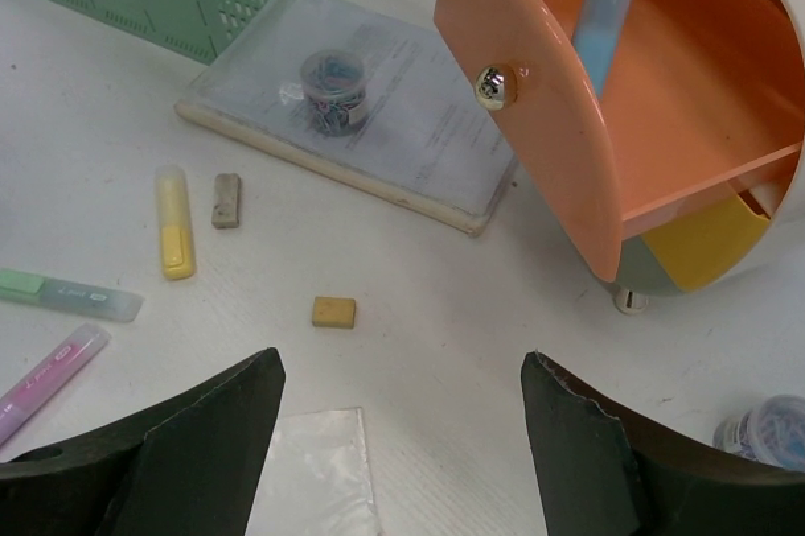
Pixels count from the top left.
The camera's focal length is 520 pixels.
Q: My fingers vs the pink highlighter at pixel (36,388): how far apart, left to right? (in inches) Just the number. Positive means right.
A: -10.7
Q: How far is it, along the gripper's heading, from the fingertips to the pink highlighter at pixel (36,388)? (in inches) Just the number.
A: 4.0
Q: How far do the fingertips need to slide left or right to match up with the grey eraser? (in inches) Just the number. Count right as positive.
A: -6.7
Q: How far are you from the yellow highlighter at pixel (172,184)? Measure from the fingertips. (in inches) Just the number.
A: 15.8
